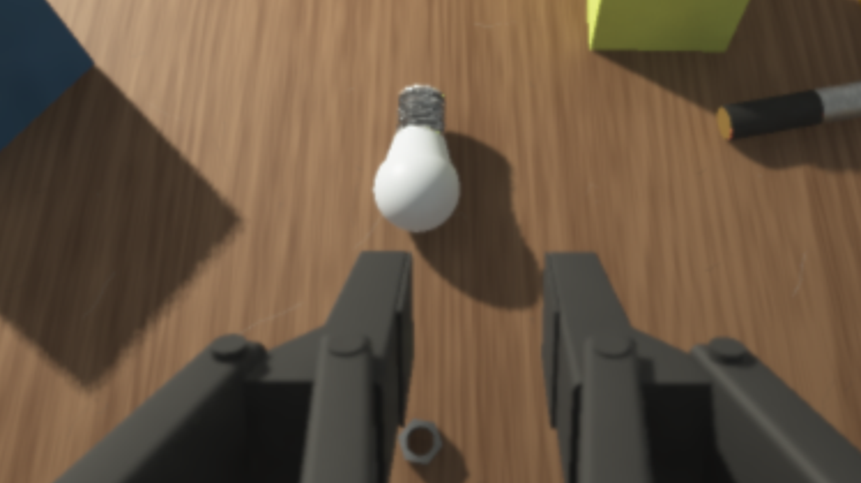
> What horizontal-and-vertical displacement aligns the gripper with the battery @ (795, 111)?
3.6 in to the right, then 0.2 in up
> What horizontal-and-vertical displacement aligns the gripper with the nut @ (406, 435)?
0.7 in to the left, then 2.4 in down
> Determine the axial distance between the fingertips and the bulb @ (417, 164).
roughly 3.1 in
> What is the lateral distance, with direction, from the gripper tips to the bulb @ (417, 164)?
0.6 in to the left
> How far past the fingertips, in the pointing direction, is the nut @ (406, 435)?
roughly 1.8 in
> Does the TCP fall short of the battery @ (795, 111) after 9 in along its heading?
no
